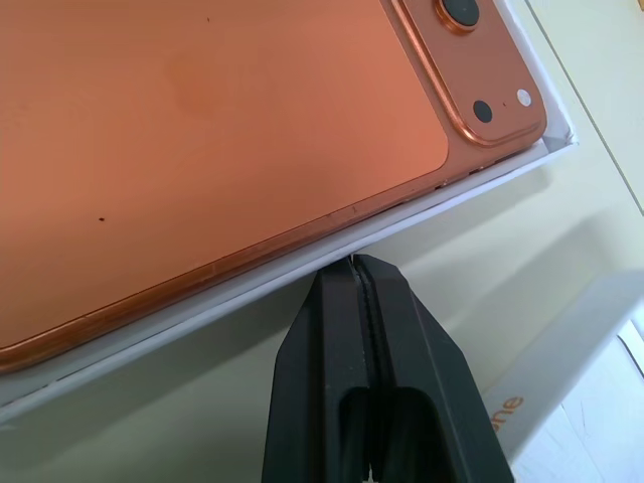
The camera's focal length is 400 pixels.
Is it the spot at pixel (191, 300) or the spot at pixel (469, 150) that's closer to the camera? In this photo, of the spot at pixel (191, 300) and the spot at pixel (469, 150), the one closer to the camera is the spot at pixel (191, 300).
The spot at pixel (588, 276) is further than the spot at pixel (116, 79) by how much in inches? With the spot at pixel (116, 79) set to zero depth, the spot at pixel (588, 276) sits at 2.8 inches.
please estimate depth for the spot at pixel (192, 363)
Use inches. The spot at pixel (192, 363) appears at a camera distance of 3.4 inches.
The spot at pixel (609, 448) closer than 9 inches to the lens? Yes.
How far does the spot at pixel (609, 448) sit from the spot at pixel (469, 150) in inches? The spot at pixel (469, 150) and the spot at pixel (609, 448) are 3.7 inches apart.
